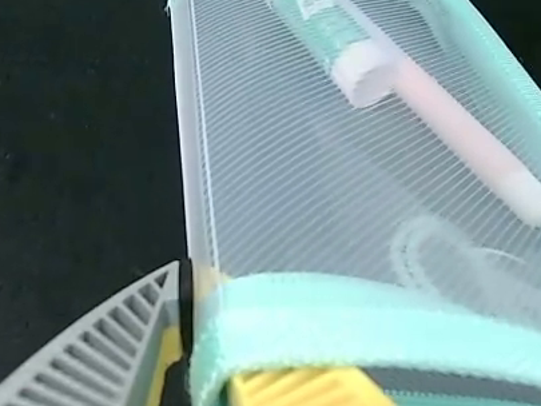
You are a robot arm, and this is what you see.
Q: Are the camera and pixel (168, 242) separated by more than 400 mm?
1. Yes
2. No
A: 2. No
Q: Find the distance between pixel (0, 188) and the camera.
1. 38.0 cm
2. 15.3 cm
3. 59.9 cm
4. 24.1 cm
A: 4. 24.1 cm
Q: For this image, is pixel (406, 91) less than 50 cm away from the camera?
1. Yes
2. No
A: 1. Yes
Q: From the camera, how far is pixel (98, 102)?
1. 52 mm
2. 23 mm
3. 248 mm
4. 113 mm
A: 3. 248 mm
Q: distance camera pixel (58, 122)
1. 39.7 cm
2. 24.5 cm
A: 2. 24.5 cm
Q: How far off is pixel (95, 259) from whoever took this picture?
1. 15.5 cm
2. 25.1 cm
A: 2. 25.1 cm
